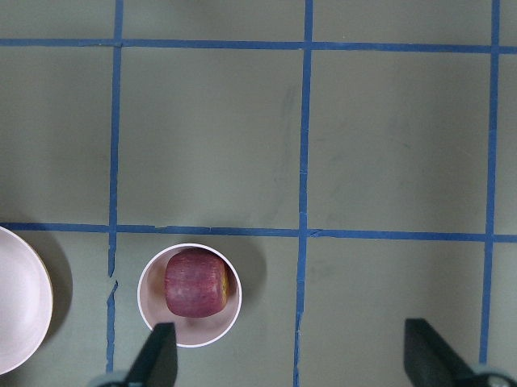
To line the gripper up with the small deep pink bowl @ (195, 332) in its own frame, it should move 0.092 m left and 0.137 m down.
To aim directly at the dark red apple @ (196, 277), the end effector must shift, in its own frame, down.
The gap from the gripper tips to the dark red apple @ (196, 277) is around 0.266 m.
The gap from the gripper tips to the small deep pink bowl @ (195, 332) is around 0.322 m.
